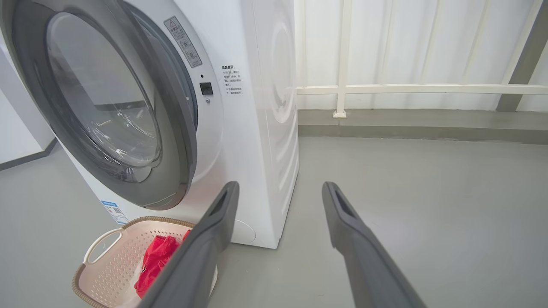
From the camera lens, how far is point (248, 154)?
43.2cm

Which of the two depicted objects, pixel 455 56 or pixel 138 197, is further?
pixel 455 56

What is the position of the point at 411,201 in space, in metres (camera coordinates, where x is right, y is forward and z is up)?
(0.497, 0.740, -0.107)

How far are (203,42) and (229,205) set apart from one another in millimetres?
341

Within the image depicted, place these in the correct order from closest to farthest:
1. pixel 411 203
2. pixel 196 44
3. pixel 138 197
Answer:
pixel 196 44 < pixel 138 197 < pixel 411 203

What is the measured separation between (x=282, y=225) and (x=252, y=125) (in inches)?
14.83

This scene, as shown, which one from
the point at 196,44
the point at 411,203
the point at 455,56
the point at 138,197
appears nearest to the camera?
the point at 196,44

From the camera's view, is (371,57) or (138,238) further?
(371,57)

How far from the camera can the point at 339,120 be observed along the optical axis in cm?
122.0

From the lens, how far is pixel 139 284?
490mm

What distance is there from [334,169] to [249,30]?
0.733 m

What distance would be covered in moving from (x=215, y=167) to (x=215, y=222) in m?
0.410

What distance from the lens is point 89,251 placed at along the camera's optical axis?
0.500 meters

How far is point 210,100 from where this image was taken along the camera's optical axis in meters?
0.404

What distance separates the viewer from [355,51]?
111.6cm

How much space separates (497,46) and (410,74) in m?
0.402

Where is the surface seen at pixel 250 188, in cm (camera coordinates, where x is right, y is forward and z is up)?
(-5.2, 48.4, -4.1)

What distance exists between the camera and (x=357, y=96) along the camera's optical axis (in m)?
1.283

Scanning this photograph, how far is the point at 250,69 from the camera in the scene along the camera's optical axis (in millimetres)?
341

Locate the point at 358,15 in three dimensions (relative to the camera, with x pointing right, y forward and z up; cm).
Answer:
(43.1, 102.8, 78.8)

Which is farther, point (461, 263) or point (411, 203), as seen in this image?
point (411, 203)

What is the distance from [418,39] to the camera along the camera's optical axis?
1013mm

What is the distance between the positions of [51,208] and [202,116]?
41.74 inches
